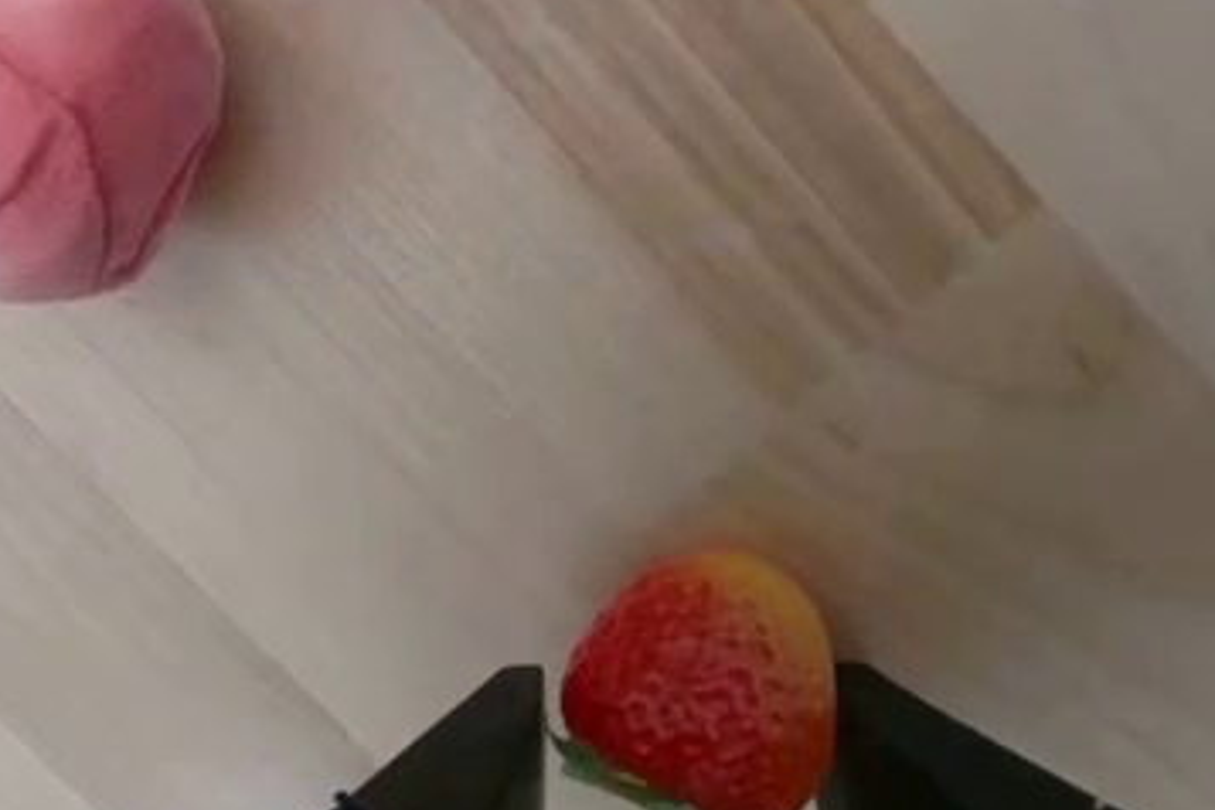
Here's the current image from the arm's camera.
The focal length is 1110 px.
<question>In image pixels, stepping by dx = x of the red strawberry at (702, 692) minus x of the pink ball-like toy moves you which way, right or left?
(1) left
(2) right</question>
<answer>2</answer>
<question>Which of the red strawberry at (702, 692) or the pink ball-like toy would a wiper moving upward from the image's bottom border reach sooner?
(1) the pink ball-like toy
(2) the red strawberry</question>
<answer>2</answer>
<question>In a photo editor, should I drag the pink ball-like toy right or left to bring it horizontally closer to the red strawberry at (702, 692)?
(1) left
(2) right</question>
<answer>2</answer>
